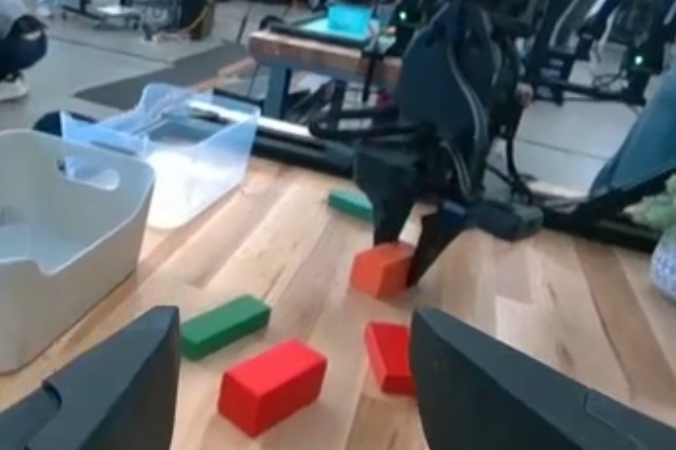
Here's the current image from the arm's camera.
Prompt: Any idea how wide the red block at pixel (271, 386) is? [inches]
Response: Approximately 1.5 in.

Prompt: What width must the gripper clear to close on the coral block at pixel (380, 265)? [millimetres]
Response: Around 45 mm, I'd say.

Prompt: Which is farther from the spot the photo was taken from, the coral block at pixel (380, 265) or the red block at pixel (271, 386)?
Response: Farther: the coral block

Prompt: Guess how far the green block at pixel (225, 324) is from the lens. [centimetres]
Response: The depth is 42.5 cm.

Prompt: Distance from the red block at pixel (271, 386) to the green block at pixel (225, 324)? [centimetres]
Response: Close to 8.5 cm.

